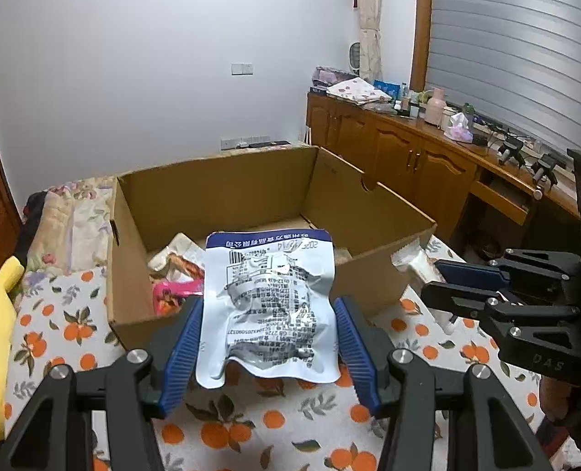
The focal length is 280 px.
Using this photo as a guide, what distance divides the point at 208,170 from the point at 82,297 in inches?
9.70

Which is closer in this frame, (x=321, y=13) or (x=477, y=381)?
(x=477, y=381)

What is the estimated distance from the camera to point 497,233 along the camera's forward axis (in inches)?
52.78

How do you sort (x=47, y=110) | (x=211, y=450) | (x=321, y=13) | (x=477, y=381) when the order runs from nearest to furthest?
(x=477, y=381), (x=211, y=450), (x=47, y=110), (x=321, y=13)

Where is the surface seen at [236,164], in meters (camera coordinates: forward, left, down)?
(0.376, 0.074, -0.099)

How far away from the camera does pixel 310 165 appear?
436mm

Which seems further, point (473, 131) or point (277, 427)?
point (473, 131)

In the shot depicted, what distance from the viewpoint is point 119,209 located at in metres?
0.27

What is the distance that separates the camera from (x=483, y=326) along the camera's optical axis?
13.0cm

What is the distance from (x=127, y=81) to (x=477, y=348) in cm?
212.5

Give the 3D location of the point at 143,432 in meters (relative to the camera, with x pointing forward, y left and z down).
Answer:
(0.047, 0.034, 0.047)

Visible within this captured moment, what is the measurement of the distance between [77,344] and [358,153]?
1.92m

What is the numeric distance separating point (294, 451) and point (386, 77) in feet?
7.58

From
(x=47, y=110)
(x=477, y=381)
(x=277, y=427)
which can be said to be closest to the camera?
(x=477, y=381)

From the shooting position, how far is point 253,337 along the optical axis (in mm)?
102

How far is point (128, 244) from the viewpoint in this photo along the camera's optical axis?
0.864 feet

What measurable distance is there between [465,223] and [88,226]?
177.6cm

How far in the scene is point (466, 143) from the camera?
1271 millimetres

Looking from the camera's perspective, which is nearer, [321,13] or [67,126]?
[67,126]

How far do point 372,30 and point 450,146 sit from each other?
3.898 ft

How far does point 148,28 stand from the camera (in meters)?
1.30

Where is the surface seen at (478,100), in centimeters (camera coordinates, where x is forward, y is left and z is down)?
(133.6, -121.4, -84.2)

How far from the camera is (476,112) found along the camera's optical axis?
4.532 feet
